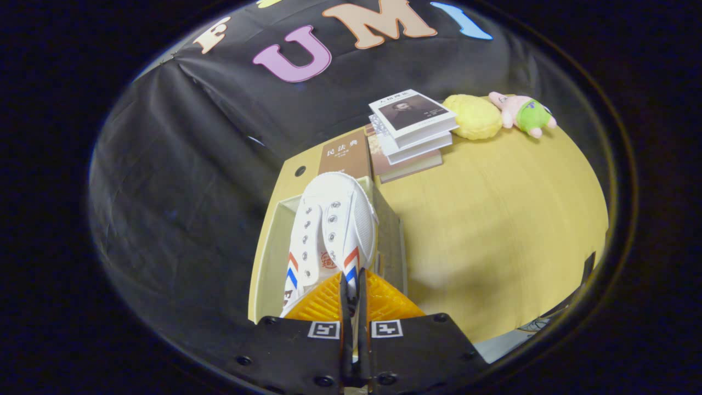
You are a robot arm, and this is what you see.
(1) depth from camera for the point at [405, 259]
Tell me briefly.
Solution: Its depth is about 12.9 inches.
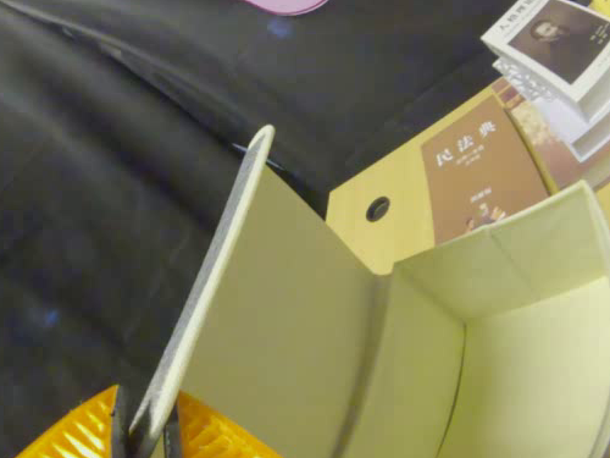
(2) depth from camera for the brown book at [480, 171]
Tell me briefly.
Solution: Its depth is about 20.8 inches.
